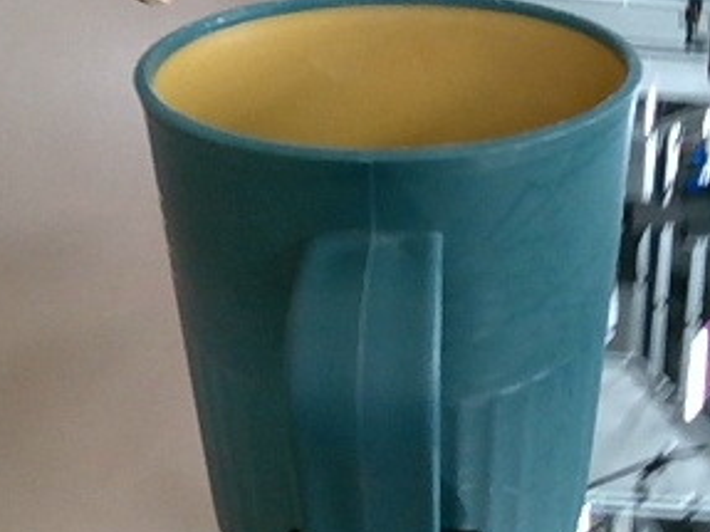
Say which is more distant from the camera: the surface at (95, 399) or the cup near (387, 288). the surface at (95, 399)
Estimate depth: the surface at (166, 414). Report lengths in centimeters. 102.8 cm
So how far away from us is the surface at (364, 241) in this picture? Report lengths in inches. 4.7 in
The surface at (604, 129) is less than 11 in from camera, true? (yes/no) yes
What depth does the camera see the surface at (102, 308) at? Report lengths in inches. 32.5 in
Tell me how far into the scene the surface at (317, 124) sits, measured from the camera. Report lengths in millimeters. 176 mm
